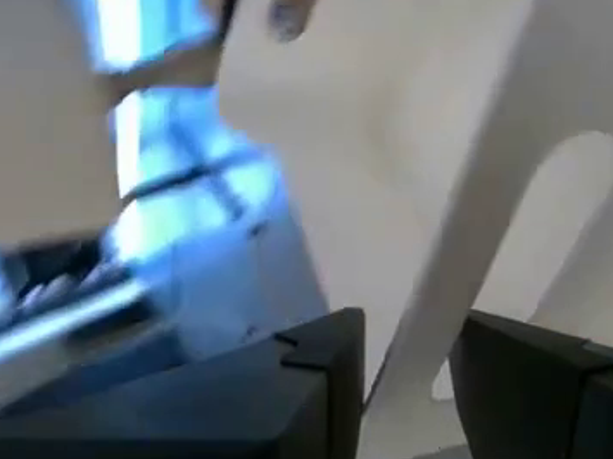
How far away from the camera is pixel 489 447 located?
84 millimetres

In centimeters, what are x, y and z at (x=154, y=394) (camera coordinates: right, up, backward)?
(-1.4, -1.6, -5.5)

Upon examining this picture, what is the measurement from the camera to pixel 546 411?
0.066 metres

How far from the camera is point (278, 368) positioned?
0.065 meters

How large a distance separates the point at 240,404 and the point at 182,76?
61.8 centimetres

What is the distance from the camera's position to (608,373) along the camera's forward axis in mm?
58

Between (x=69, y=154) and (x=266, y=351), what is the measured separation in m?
0.489

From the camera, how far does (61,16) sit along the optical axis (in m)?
0.485

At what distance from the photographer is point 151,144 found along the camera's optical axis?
362.2 cm

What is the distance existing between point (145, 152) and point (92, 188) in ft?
10.753

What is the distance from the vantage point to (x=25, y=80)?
1.583 ft

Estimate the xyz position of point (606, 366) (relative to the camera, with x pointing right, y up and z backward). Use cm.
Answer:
(3.4, -1.5, -5.9)

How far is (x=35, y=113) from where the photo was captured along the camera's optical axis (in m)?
0.492
